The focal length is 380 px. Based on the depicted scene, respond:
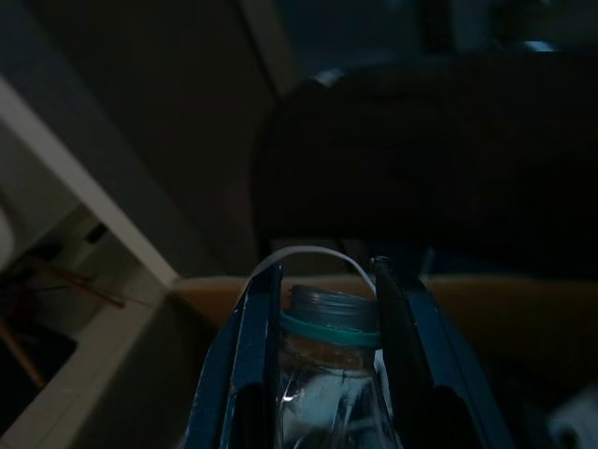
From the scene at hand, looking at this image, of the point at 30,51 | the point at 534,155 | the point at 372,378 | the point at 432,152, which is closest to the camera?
the point at 372,378

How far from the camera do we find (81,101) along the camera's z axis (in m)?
0.84

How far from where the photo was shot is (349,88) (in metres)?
0.36

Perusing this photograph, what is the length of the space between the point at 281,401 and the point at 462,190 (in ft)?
0.92

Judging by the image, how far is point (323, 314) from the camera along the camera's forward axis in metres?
0.10

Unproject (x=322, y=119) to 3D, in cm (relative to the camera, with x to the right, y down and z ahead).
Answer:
(2.4, -10.2, 38.6)

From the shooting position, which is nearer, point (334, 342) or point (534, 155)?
point (334, 342)

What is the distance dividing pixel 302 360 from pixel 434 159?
276 millimetres

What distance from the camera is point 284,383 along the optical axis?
0.289 feet

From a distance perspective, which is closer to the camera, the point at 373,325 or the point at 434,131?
the point at 373,325

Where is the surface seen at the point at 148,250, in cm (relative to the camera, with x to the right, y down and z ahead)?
(-38.9, 7.6, 98.4)

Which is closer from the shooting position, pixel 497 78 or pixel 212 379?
pixel 212 379

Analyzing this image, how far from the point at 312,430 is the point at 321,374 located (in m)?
0.01

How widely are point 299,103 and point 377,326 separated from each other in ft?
1.11

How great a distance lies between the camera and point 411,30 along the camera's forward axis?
0.88m

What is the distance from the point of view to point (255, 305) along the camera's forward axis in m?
0.08

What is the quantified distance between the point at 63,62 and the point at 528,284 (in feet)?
3.13

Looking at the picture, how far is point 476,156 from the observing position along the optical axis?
30.6 centimetres

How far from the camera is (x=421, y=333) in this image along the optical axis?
2.90 inches

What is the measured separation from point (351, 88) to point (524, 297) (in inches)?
9.10

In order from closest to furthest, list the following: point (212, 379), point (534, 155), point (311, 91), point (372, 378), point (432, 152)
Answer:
point (212, 379) → point (372, 378) → point (534, 155) → point (432, 152) → point (311, 91)

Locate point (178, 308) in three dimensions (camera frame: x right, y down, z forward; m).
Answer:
(-0.149, 0.109, 0.475)

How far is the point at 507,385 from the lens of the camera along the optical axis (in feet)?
1.02
